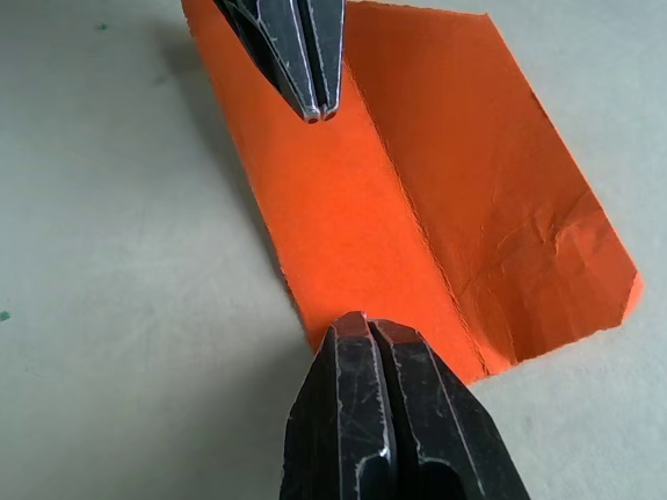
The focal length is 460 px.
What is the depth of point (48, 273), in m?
0.118
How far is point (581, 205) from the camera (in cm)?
9.9
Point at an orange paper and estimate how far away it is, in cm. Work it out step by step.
Pixel: (435, 209)
Edges: (264, 216), (541, 107)
Apparent size = sqrt((541 - 264)**2 + (216 - 107)**2) = 298 px
Actual size ~ 7.3 cm
Distance = focal length * actual size / apparent size = 460 * 7.3 / 298 = 11.3 cm
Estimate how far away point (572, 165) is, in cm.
10.1
